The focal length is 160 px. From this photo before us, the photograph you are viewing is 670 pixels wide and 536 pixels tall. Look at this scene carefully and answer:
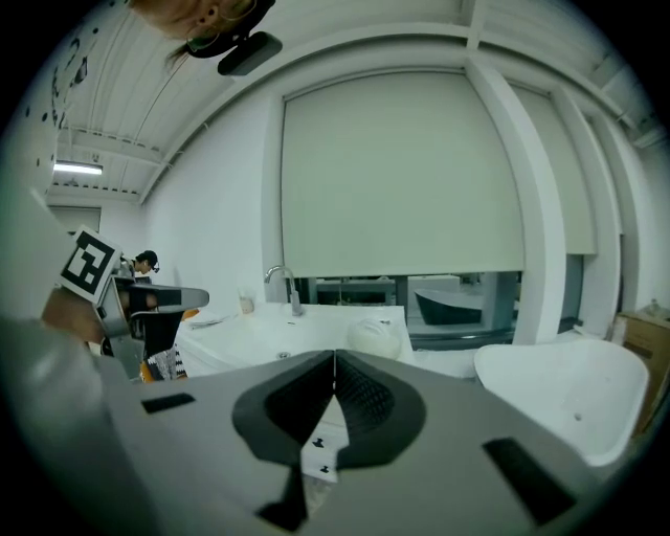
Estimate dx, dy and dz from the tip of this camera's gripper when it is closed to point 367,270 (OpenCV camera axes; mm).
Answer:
(168, -31, 681)

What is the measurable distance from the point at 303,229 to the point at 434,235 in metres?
0.697

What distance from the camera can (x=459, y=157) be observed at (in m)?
0.562

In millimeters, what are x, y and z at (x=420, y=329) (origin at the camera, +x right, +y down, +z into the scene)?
(614, 461, 1026)

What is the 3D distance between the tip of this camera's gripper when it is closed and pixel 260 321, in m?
0.670

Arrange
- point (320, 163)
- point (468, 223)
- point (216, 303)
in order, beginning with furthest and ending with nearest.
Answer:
point (216, 303) → point (320, 163) → point (468, 223)

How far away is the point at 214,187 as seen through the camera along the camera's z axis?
0.903 m

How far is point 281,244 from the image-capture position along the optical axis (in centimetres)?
95.1

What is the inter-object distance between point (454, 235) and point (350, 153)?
0.679 metres

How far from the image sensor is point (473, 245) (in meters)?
0.596

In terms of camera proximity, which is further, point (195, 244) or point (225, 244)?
point (195, 244)

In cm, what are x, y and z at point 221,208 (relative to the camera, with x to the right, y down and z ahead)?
(-76.5, -38.3, 88.1)

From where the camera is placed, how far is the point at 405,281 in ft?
2.484

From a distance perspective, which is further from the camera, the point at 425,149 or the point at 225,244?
the point at 225,244

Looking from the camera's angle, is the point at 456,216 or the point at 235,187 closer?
the point at 456,216

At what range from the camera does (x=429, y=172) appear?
0.628 meters

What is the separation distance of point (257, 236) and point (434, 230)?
2.956 feet

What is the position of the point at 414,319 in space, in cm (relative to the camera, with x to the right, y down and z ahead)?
(62.2, 42.9, 114.9)

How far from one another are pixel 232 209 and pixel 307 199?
0.473m

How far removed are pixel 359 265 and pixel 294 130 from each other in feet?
3.248

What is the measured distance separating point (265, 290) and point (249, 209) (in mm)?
468

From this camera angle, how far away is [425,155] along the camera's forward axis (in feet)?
2.037

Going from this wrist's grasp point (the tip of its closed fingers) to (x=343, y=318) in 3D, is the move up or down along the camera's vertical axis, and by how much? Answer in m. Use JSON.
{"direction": "down", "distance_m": 0.153}

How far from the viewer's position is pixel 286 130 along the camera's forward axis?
2.831 ft

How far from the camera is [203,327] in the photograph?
0.593 m

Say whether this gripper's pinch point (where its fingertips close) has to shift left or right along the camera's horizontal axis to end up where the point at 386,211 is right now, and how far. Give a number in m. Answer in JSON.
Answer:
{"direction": "right", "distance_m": 0.253}

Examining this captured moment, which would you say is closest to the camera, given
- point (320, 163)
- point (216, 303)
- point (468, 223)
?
point (468, 223)
